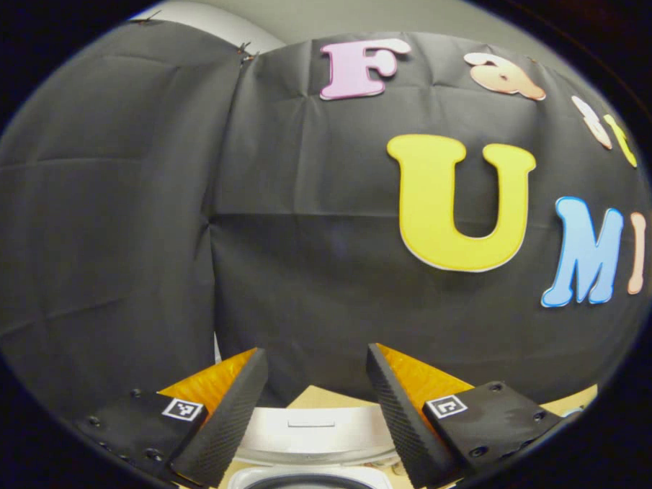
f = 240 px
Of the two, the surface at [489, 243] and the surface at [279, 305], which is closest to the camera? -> The surface at [489, 243].
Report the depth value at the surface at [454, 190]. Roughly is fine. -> Approximately 44cm.
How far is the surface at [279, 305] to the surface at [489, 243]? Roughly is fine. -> Approximately 57cm.
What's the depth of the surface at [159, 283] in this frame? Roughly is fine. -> Approximately 52cm.
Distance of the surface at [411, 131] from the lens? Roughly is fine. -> Approximately 47cm.
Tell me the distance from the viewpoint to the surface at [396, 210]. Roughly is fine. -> Approximately 50cm.
